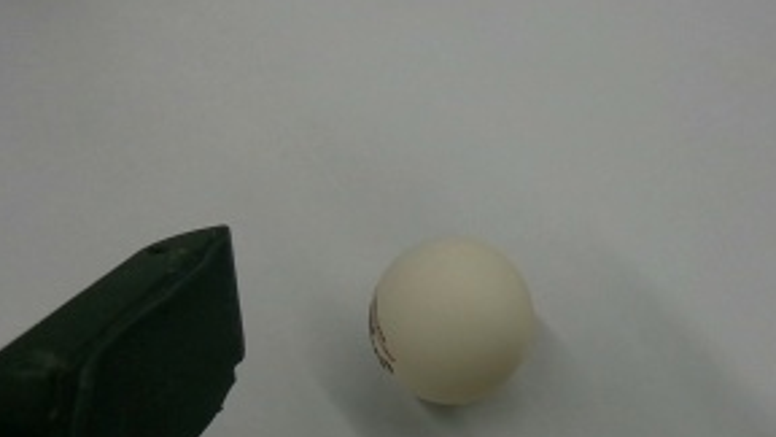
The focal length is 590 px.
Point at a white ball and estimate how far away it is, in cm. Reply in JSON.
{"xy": [451, 306], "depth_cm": 12.8}
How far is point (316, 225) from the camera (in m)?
0.17
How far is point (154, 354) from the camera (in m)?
0.07
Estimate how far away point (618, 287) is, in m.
0.18
